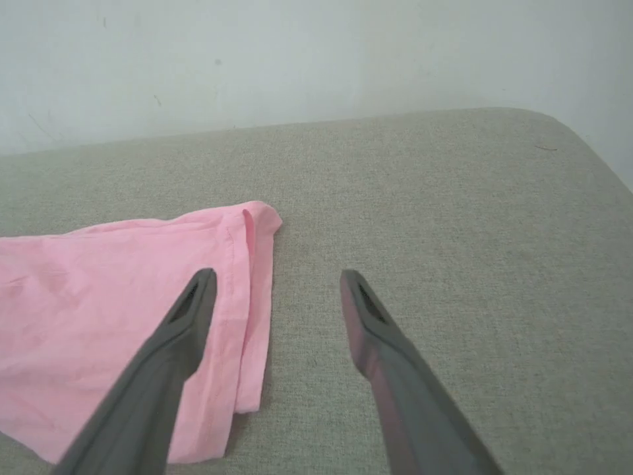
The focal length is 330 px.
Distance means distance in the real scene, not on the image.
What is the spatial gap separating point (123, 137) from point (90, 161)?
8.69 inches

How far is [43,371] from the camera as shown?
18.9 cm

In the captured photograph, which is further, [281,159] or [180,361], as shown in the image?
[281,159]

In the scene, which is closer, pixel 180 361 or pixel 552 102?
pixel 180 361

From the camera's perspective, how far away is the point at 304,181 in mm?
327

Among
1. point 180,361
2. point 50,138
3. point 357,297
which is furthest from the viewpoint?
point 50,138

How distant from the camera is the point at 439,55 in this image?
0.48m

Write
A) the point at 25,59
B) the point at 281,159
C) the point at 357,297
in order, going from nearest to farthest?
the point at 357,297 → the point at 281,159 → the point at 25,59

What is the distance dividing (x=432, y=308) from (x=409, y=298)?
0.052 ft

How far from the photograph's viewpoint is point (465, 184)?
0.32 m

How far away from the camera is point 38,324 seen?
0.21 metres

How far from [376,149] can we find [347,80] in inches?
8.10

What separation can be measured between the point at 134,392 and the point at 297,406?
152mm

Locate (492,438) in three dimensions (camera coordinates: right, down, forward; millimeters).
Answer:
(95, 108, 184)

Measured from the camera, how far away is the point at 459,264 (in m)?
0.26

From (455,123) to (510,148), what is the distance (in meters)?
0.07

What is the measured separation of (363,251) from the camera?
26.4cm

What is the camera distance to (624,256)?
0.870ft

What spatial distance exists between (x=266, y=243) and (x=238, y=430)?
5.27 inches

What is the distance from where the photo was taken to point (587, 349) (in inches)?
8.48

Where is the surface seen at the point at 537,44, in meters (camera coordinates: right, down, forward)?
(0.307, -0.269, 0.473)

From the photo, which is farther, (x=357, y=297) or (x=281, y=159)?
(x=281, y=159)

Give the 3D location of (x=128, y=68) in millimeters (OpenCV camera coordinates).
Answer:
(-299, -271, 482)
